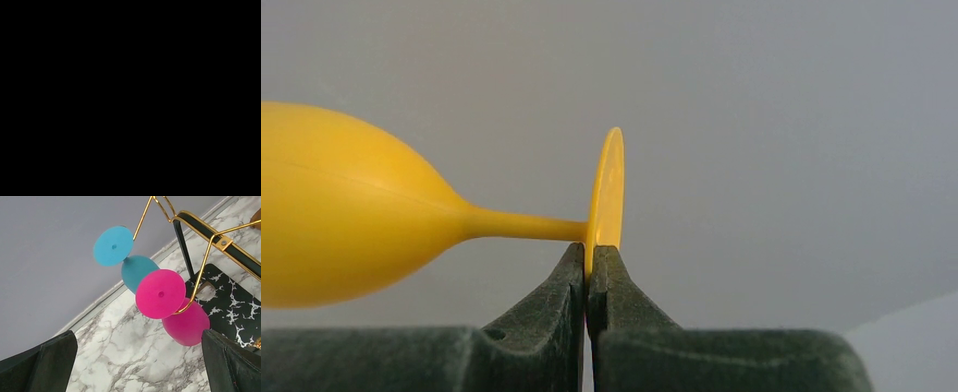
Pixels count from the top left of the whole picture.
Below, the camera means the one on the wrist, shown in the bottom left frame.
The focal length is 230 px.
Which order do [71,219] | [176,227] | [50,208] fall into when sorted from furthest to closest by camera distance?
1. [71,219]
2. [50,208]
3. [176,227]

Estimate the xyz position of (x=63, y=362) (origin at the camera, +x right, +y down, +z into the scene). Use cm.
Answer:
(-3.7, 3.7, 12.6)

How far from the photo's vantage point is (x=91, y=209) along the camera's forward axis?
525 mm

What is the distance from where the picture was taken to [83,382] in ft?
2.033

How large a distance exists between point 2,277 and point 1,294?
47 millimetres

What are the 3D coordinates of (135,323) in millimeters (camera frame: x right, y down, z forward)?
(14, 83, 634)

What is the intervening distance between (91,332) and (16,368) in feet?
1.982

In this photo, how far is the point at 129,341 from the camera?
0.616 m

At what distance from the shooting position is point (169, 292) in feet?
1.021

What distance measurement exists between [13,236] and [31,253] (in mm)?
54

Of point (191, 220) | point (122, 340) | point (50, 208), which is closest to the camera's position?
point (191, 220)

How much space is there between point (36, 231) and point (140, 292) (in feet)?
0.976

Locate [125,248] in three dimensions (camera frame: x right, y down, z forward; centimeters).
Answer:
(-0.8, -7.3, 37.7)

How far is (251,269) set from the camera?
28.0 centimetres

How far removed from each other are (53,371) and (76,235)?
0.478 m

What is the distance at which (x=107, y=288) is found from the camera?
28.31 inches

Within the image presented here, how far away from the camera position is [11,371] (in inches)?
3.29

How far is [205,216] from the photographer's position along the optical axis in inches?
27.51

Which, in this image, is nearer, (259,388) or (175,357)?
(259,388)

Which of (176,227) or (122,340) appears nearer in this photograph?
(176,227)

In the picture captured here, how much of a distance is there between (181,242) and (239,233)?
274mm

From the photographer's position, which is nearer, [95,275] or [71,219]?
[71,219]

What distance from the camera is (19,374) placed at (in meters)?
0.086
